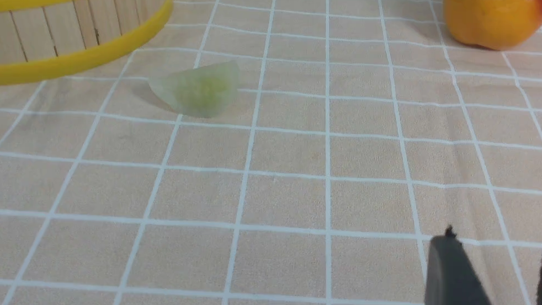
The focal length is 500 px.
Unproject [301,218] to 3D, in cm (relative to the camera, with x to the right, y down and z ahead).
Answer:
(1.7, 3.7, 27.7)

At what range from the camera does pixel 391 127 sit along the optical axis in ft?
1.104

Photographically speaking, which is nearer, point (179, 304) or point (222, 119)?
point (179, 304)

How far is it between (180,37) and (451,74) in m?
0.218

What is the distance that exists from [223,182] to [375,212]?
0.295 ft

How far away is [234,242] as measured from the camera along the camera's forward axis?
0.264 meters

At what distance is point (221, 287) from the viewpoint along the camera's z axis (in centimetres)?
24.5

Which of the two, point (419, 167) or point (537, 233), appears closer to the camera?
point (537, 233)

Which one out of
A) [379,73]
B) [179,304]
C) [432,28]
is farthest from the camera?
[432,28]

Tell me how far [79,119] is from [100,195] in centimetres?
7.1

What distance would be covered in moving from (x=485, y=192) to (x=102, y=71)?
0.275 metres

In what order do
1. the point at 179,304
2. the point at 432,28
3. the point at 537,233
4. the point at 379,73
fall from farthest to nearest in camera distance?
1. the point at 432,28
2. the point at 379,73
3. the point at 537,233
4. the point at 179,304

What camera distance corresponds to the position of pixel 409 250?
26.3 centimetres

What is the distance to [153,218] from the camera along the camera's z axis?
0.275 m

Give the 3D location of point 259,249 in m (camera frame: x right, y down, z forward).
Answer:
(-0.006, 0.050, 0.262)

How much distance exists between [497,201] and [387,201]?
6.6cm

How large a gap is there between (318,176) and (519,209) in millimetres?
118

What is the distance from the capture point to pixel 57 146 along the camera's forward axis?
1.030 feet

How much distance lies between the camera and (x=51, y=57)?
352mm

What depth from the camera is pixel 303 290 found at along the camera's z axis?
0.802 feet

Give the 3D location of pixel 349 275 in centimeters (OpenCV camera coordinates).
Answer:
(4.0, 6.2, 25.1)

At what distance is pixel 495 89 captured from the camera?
0.372m
